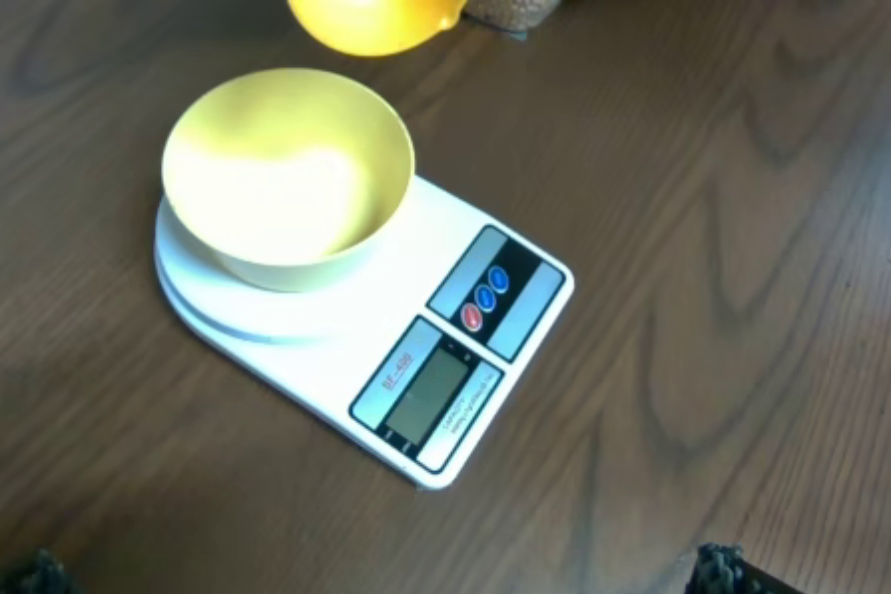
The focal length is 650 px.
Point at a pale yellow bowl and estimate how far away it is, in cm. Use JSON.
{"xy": [288, 160], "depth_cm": 35.8}
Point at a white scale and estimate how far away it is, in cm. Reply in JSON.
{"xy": [397, 349], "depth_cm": 33.8}
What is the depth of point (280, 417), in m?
0.341
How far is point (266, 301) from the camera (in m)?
0.329
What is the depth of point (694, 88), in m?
0.461
